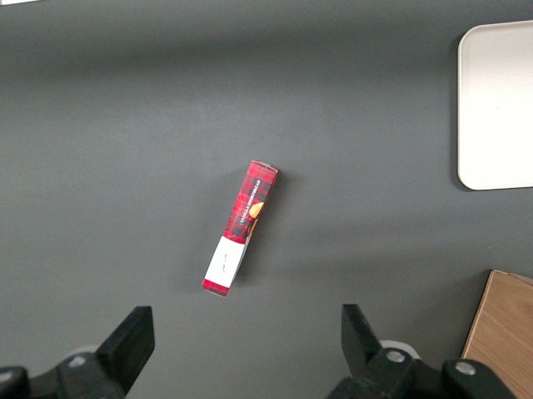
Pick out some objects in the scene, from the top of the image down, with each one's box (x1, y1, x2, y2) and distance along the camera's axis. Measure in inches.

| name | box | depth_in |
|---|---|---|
| white plastic tray | [458, 21, 533, 190] | 20.2 |
| red plaid box | [202, 161, 278, 297] | 19.5 |
| brown wooden box | [462, 270, 533, 399] | 19.7 |

